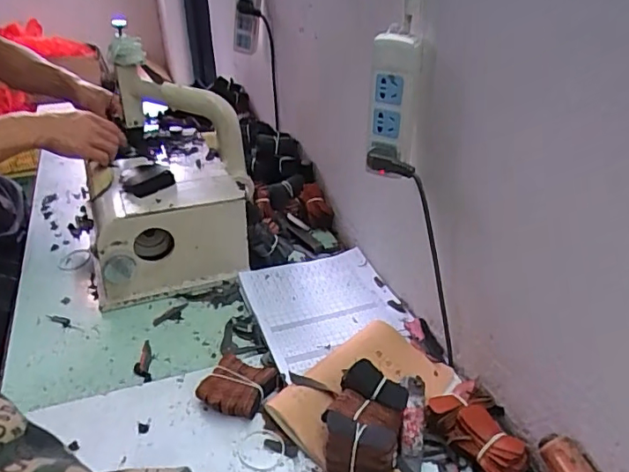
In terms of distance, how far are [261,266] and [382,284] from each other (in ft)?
0.648

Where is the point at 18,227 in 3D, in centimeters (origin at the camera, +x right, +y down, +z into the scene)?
(-54.9, -1.6, 99.8)

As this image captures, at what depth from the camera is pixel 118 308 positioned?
0.793 meters

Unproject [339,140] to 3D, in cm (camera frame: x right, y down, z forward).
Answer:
(6.1, -23.2, 130.6)

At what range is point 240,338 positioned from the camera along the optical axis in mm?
748

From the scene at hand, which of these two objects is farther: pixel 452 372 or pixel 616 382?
pixel 452 372

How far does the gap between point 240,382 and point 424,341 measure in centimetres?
25.1

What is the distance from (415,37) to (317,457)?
0.470m

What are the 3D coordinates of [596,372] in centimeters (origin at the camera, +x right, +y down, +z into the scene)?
(24.2, 11.7, 46.0)

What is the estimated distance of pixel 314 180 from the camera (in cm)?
102.8

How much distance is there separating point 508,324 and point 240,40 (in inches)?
32.82

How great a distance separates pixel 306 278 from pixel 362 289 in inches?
3.55

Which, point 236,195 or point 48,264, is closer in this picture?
point 236,195

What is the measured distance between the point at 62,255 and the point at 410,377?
2.075 ft

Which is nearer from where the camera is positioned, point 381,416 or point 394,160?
point 381,416

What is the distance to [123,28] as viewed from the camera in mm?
843

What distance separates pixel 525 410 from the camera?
56.3cm

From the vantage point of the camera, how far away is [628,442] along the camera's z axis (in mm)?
439

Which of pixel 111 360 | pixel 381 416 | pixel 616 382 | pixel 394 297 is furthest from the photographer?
pixel 394 297

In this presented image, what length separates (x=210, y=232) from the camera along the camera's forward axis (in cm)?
80.6

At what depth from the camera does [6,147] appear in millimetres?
730

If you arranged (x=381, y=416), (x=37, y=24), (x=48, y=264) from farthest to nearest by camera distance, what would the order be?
(x=37, y=24)
(x=48, y=264)
(x=381, y=416)

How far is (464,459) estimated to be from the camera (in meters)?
0.572
